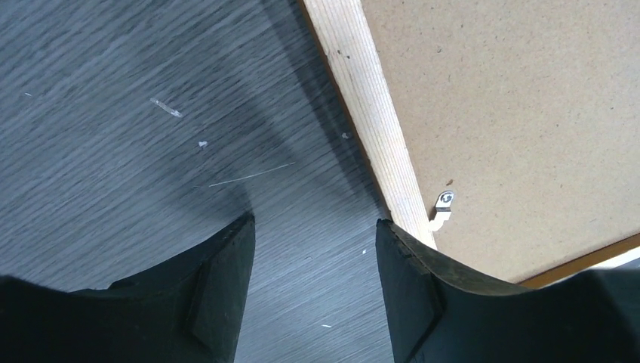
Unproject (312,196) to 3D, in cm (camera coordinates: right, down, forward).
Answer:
(-0.3, 0.6, 14.8)

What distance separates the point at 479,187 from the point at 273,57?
0.12 m

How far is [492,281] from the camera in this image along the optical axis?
77mm

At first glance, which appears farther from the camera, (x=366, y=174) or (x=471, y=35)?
(x=366, y=174)

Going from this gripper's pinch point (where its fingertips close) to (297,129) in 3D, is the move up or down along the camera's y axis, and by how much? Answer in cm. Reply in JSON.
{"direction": "up", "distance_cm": 3.9}

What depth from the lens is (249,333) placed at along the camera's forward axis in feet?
0.66

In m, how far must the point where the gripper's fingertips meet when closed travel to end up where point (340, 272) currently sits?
0.05

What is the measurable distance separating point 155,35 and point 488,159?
0.478 ft

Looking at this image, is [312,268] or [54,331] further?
[312,268]

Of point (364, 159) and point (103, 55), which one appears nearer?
point (103, 55)

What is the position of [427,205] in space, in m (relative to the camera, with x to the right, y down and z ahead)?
(0.055, 0.011, 0.165)

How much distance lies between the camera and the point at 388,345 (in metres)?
0.25

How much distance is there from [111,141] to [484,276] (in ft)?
0.42

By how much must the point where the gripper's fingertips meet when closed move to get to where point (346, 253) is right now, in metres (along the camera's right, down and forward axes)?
(0.017, 0.020, 0.026)

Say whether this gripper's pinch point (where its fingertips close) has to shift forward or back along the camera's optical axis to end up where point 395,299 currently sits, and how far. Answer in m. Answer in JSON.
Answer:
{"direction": "back", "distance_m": 0.039}

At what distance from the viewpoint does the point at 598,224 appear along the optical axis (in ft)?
0.66

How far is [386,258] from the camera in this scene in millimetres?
122

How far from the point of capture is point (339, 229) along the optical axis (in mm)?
164

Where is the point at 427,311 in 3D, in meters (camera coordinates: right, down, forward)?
(0.026, 0.030, 0.078)

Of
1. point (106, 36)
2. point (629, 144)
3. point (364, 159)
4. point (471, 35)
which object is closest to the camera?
point (106, 36)

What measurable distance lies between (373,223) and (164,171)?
10.0cm

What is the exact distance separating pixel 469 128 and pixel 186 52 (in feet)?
0.38

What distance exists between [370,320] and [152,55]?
19.7 centimetres

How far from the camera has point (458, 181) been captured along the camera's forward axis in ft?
0.52

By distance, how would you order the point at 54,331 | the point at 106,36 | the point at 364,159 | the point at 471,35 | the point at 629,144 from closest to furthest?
1. the point at 54,331
2. the point at 106,36
3. the point at 471,35
4. the point at 364,159
5. the point at 629,144

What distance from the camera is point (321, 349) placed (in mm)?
230

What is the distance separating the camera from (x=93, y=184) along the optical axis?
0.12 m
